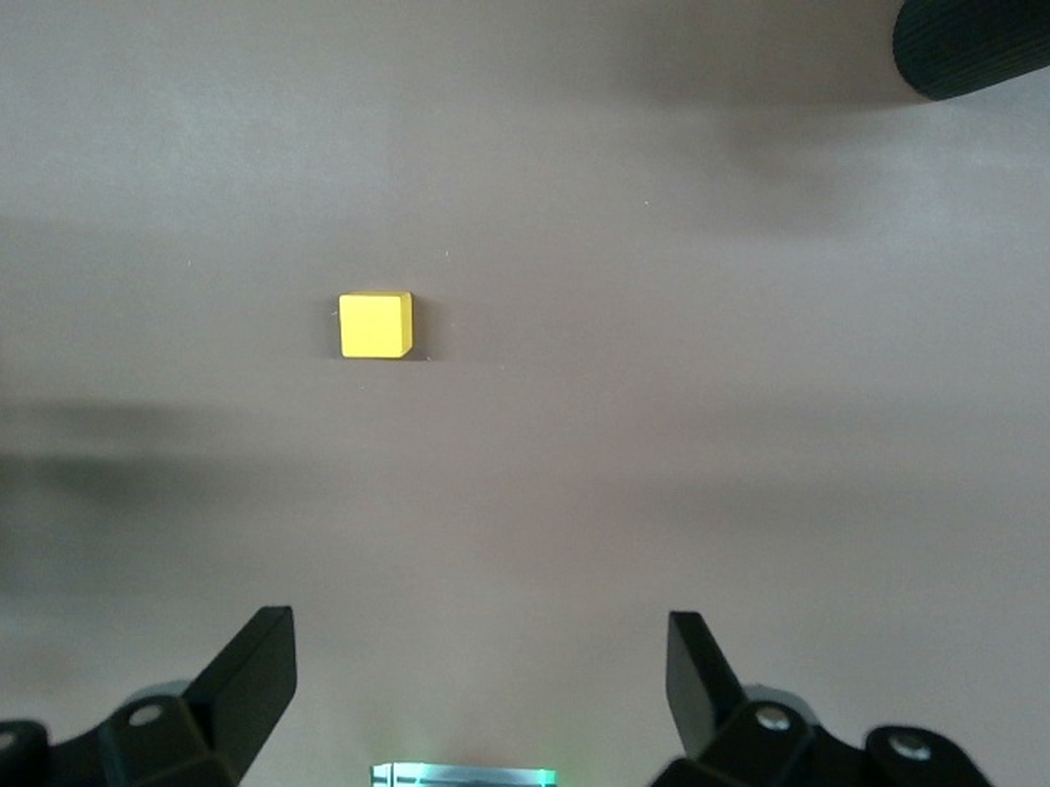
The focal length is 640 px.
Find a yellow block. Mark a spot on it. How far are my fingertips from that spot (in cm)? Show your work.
Where the fingertips would meet: pixel (487, 627), depth ≈ 16.4 cm
Yellow block: pixel (373, 318), depth ≈ 50.5 cm
Forward = object depth − fingertip depth = 50.5 − 16.4 = 34.1 cm
Right of the fingertips ≈ -11.3 cm
Down from the fingertips ≈ -12.1 cm
Straight-line distance = √(forward² + right² + down²) = √(34.1² + (-11.3)² + (-12.1)²) = 37.9 cm
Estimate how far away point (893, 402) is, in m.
0.574
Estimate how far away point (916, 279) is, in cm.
54.8
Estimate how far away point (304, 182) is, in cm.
53.0
